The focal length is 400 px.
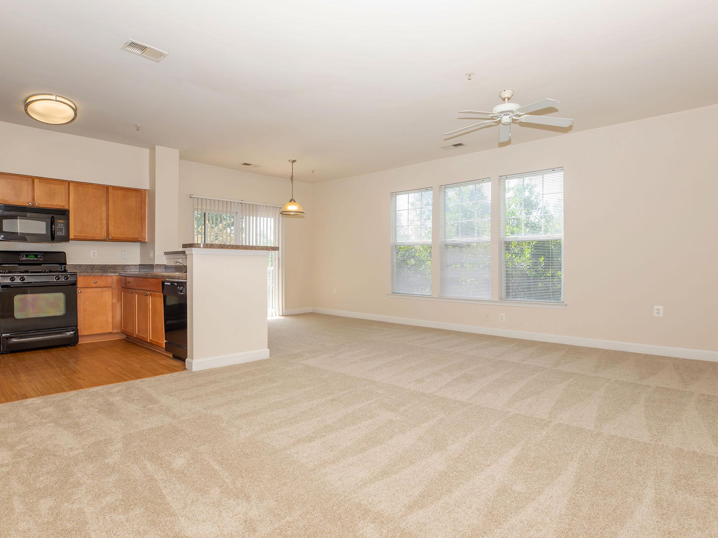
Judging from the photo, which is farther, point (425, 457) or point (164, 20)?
point (164, 20)

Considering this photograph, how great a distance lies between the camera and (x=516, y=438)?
2.53 meters

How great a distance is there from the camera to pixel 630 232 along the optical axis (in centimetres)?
509

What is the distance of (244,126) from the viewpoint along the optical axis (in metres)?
5.23

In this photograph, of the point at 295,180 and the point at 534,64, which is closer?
the point at 534,64

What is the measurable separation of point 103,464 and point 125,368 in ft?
7.55

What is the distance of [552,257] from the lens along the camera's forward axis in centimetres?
574

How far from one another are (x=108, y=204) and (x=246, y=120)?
256 centimetres

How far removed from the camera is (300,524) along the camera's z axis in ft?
5.47

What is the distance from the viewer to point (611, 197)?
205 inches

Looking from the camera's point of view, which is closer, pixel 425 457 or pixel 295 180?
pixel 425 457

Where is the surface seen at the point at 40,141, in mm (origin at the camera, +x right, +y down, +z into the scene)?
(-4263, -1716, 5295)

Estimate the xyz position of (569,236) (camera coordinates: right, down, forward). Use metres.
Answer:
(2.86, -0.45, 5.54)

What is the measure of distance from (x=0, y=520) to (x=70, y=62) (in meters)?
3.66

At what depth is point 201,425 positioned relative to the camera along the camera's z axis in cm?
267

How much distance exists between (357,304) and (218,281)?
14.0ft

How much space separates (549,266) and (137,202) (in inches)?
244

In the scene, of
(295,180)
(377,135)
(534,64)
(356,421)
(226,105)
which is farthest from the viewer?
(295,180)

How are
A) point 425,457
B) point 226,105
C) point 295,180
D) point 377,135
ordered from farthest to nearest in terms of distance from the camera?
point 295,180
point 377,135
point 226,105
point 425,457

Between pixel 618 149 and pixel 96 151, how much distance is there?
7.13m

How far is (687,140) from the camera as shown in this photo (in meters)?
4.72

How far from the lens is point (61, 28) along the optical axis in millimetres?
3058

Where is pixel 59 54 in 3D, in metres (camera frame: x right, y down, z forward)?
(-2.60, -1.86, 3.44)
